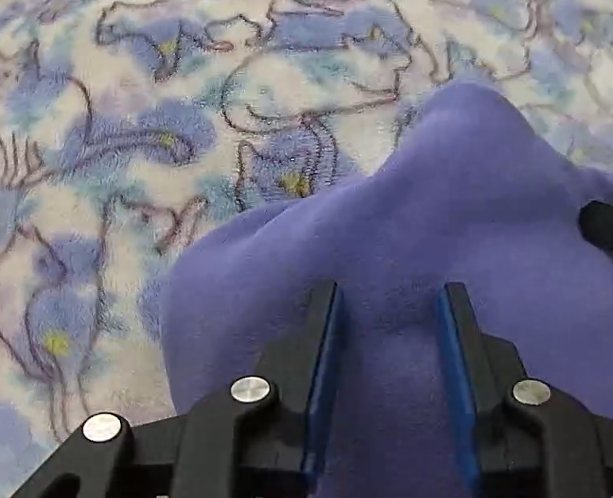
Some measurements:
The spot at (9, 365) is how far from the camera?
Looks like 19.5 centimetres.
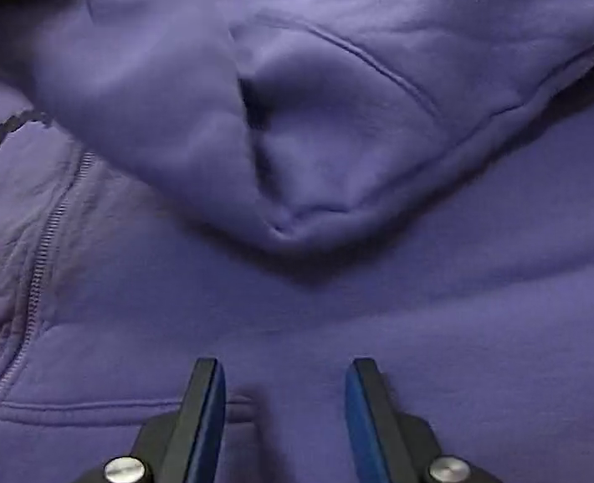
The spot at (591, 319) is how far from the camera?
Looks like 11.5 centimetres.
